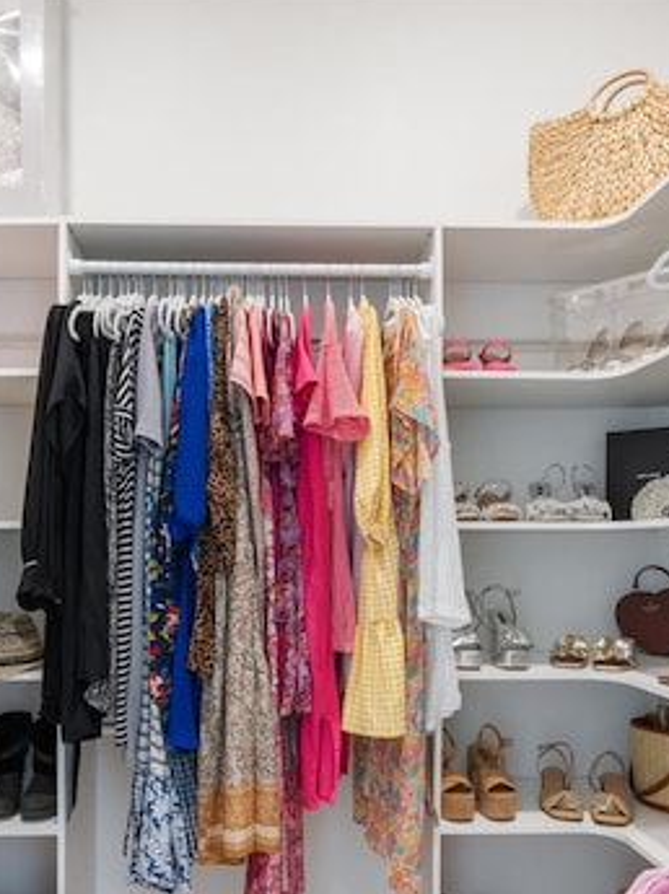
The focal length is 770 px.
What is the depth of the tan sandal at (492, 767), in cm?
195.3
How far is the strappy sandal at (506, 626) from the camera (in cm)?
196.5
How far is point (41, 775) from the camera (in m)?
1.906
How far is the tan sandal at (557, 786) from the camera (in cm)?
200.6
